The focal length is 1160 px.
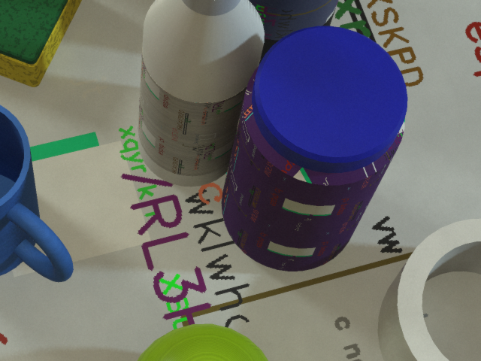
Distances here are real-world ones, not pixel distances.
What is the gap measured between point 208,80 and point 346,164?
8.1cm

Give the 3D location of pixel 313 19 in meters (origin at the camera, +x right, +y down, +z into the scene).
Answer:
(0.041, -0.090, 0.652)

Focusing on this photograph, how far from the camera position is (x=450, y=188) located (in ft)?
2.236

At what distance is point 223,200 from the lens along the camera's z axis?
64.4 cm

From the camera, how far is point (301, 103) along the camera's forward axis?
20.83 inches

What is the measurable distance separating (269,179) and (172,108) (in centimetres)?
6.7

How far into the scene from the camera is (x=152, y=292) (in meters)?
0.637

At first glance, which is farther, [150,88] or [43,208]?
[43,208]

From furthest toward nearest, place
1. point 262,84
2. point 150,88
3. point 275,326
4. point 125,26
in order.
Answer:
1. point 125,26
2. point 275,326
3. point 150,88
4. point 262,84

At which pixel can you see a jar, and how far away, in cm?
(312, 146), 52.1 cm

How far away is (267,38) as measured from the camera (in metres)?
0.663

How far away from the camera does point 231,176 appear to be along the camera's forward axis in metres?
0.606

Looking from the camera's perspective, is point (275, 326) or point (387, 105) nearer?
point (387, 105)

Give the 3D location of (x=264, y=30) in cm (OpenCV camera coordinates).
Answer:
(1.4, -8.5, 65.5)

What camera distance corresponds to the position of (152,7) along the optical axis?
565 mm

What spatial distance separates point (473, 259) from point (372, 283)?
57mm

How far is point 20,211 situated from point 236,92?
0.120m

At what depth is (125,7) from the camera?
2.324 ft
